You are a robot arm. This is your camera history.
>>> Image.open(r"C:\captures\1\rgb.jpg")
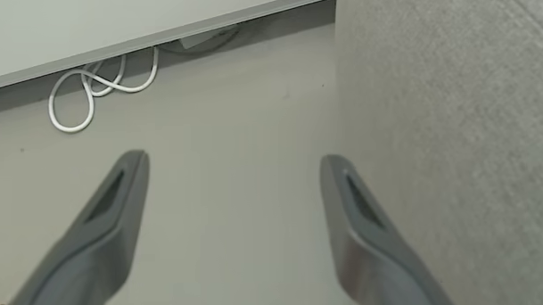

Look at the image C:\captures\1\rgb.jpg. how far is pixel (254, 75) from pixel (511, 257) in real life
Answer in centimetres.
56.6
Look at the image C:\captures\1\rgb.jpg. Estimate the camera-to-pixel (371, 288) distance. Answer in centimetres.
7.8
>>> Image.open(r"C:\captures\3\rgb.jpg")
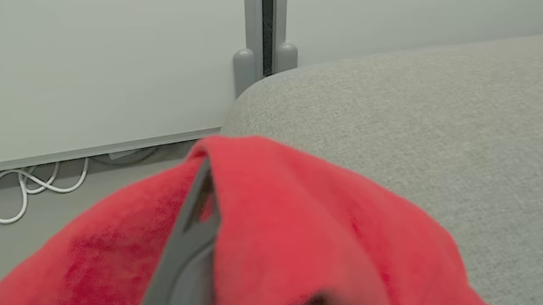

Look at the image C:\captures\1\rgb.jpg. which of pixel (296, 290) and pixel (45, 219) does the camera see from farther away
pixel (45, 219)
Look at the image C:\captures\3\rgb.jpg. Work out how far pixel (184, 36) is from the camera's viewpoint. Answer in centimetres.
73.3
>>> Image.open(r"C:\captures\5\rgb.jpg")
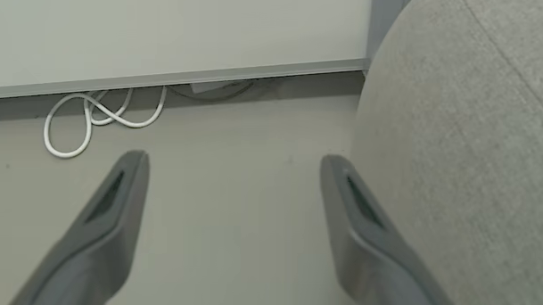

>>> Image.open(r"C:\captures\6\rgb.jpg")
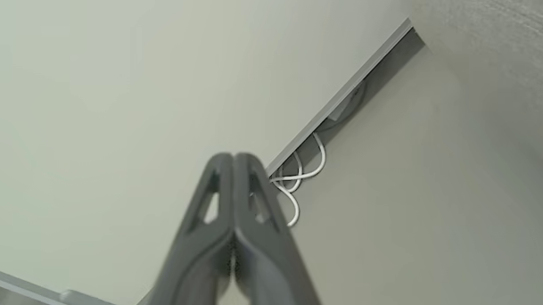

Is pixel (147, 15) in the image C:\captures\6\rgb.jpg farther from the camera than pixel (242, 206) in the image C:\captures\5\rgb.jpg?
Yep
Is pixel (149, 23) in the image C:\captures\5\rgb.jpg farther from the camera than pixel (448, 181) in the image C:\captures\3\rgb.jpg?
Yep
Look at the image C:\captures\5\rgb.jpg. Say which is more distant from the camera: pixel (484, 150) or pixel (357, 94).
pixel (357, 94)
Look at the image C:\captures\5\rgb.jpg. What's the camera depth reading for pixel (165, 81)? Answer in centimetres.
65.9
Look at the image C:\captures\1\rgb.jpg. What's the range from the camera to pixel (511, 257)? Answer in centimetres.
14.6
